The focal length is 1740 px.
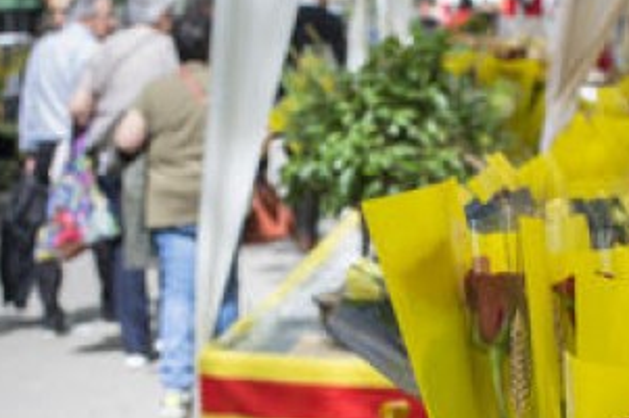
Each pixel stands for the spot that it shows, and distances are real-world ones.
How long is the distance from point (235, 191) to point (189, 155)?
3032 mm

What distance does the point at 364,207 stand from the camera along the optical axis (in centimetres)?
202

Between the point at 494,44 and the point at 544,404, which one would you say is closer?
the point at 544,404

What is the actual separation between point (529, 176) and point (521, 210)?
0.61 m

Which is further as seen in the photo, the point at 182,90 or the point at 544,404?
the point at 182,90

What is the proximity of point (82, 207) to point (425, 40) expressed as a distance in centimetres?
289

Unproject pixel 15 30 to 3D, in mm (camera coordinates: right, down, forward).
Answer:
(-6192, -3696, 36171)

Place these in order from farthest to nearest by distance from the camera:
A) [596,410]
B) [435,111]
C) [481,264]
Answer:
[435,111]
[481,264]
[596,410]

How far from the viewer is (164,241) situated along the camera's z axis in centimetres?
787

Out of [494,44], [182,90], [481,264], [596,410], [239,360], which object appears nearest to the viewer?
[596,410]

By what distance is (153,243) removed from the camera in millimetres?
8140

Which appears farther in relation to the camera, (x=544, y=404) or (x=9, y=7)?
(x=9, y=7)

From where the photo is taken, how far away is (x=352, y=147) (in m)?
6.16

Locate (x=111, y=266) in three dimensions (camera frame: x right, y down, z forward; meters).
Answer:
(-1.11, 0.31, 9.51)

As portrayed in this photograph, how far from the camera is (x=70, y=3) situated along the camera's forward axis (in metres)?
11.1

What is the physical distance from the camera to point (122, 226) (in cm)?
879

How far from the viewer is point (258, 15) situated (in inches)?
182

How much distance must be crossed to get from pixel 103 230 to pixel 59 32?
1974mm

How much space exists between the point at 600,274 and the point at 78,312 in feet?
30.1

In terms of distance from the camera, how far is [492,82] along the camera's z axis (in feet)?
24.4

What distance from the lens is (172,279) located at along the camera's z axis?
7.93m

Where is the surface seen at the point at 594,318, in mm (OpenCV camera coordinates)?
(276, 108, 1713)

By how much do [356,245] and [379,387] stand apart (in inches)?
72.5
